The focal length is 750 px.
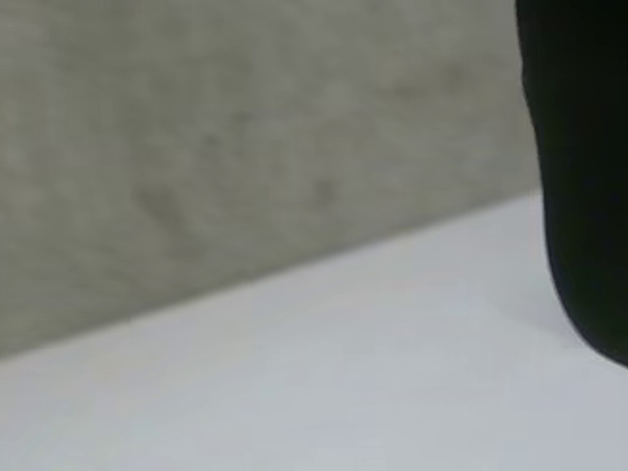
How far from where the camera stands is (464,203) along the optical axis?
895 millimetres

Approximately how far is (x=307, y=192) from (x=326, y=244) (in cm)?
6.2

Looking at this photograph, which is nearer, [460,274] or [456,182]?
[460,274]

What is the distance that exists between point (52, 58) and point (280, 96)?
0.230 metres

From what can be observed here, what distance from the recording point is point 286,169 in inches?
30.95

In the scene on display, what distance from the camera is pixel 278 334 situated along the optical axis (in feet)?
2.114

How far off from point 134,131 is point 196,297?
0.588ft

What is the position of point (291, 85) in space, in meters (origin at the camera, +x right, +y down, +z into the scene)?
(-0.023, -0.156, 0.773)

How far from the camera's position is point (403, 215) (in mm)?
860

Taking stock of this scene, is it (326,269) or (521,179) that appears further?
(521,179)

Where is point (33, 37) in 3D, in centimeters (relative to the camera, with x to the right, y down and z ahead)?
(-25.3, -17.9, 65.2)

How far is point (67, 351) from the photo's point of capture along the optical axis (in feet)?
2.229

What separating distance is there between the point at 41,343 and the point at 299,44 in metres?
0.393

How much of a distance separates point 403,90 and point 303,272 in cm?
23.3

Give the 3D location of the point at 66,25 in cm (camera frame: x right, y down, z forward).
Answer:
(-22.6, -19.2, 66.3)

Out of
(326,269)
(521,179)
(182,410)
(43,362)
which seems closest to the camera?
(182,410)

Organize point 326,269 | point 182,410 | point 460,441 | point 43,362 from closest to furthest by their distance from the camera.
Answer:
point 460,441
point 182,410
point 43,362
point 326,269

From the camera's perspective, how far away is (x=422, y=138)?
85.5cm

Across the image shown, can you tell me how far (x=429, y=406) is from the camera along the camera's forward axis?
49.6 centimetres

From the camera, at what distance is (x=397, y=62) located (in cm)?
82.6

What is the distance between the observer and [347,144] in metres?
0.814

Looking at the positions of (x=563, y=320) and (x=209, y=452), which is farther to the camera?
(x=563, y=320)

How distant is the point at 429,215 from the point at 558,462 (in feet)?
1.565
